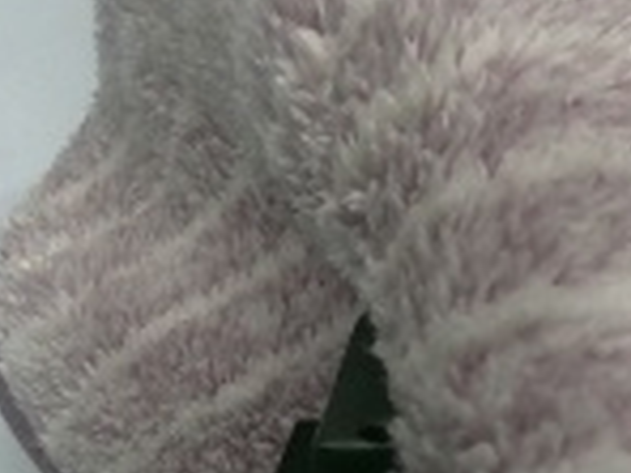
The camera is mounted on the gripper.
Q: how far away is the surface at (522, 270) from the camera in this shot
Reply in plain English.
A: From the lens, the surface at (522, 270) is about 6.7 centimetres away.
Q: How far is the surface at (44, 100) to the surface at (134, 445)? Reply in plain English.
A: Going straight from the surface at (44, 100) to the surface at (134, 445) covers 15.0 centimetres.
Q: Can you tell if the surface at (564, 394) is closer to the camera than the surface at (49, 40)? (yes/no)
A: Yes
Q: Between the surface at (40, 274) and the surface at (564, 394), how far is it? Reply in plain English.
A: The surface at (564, 394) and the surface at (40, 274) sit about 8.7 centimetres from each other.
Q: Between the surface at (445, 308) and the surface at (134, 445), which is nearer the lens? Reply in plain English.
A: Depth-wise, of the surface at (134, 445) and the surface at (445, 308), the nearer is the surface at (445, 308).
